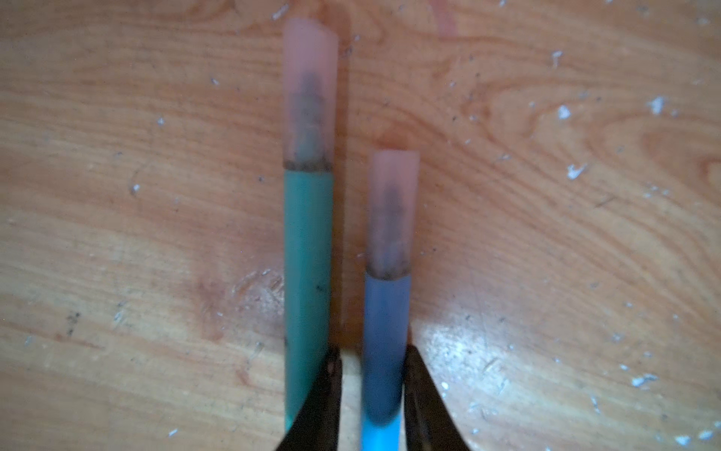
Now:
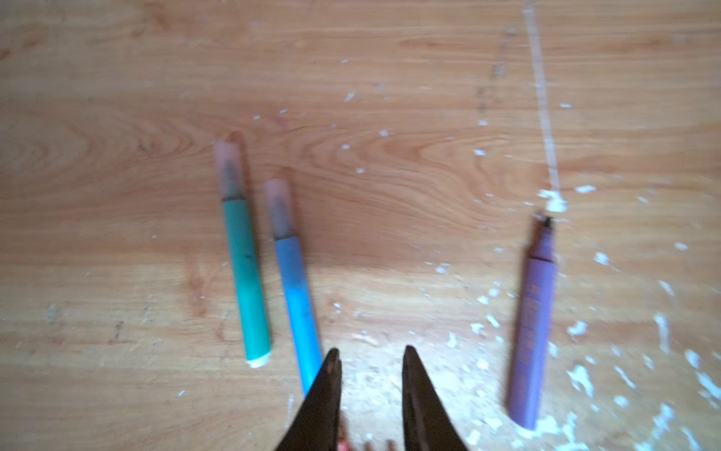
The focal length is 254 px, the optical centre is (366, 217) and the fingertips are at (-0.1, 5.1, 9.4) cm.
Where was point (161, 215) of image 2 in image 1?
[153, 149]
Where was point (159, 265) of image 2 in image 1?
[144, 242]
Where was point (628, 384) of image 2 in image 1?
out of view
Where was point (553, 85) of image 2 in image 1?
out of view
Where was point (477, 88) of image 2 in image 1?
out of view
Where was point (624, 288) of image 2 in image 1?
out of view
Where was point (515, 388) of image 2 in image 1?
out of view
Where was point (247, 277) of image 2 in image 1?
[309, 324]
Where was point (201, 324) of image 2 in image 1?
[214, 352]
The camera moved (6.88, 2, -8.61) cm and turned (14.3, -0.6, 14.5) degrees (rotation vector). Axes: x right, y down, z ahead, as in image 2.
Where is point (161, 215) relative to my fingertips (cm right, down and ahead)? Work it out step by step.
In image 1: (153, 149)
Lens distortion: small
Corrected for the turn = (153, 149) rotated by (-14.3, 0.6, -14.5) degrees = (157, 267)
Shift in y = 267 - 215 = 52 px
Pixels from centre = 267 - 217 = 50 px
Depth = (focal length · move down - pixels from centre · move ahead) / shift = (254 · 2 - 50 · (-8.61)) / 52 = (508 - (-430.5)) / 52 = 938.5 / 52 = 18.0 cm
Right of the camera = (x - centre x) · depth / focal length = (161 - 366) · 18.0 / 254 = -14.5 cm
Down from the camera = (y - centre y) · depth / focal length = (215 - 217) · 18.0 / 254 = -0.1 cm
Offset = (right, down, depth) - fingertips = (-14.5, -0.1, 18.0) - (-0.1, 5.1, 9.4) = (-14.4, -5.2, 8.6) cm
Between the fingers? no
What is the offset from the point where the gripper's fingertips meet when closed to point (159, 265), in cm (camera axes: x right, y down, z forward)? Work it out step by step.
In image 1: (144, 242)
Lens distortion: small
Corrected for the turn = (144, 242) rotated by (-14.3, 0.6, -14.5) degrees = (152, 369)
Shift in y = 369 - 265 = 104 px
Pixels from centre = 369 - 217 = 152 px
Depth = (focal length · move down - pixels from centre · move ahead) / shift = (254 · 2 - 152 · (-8.61)) / 104 = (508 - (-1308.72)) / 104 = 1816.72 / 104 = 17.5 cm
Right of the camera ≈ -14.4 cm
Down from the camera ≈ 3.2 cm
Offset = (right, down, depth) - fingertips = (-14.4, 3.2, 17.5) - (-0.1, 5.1, 9.4) = (-14.3, -1.9, 8.1) cm
Between the fingers? no
